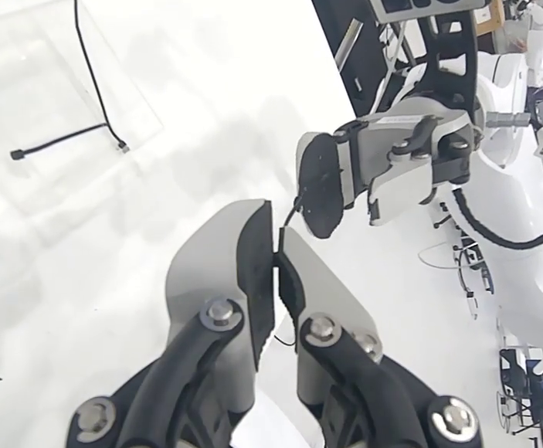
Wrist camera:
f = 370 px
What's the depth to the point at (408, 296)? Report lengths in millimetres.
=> about 2961 millimetres
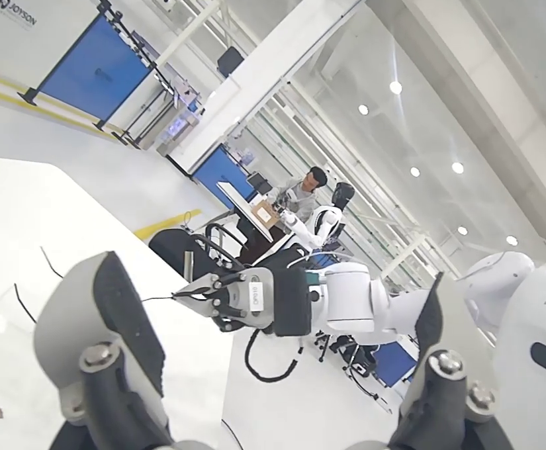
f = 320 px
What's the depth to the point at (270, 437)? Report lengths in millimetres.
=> about 1944 millimetres
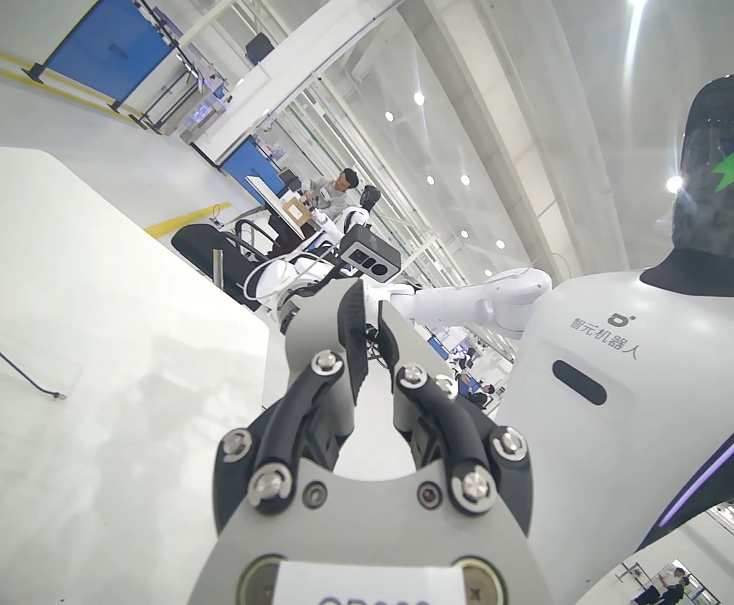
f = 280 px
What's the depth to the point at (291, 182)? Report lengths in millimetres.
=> about 4155 millimetres
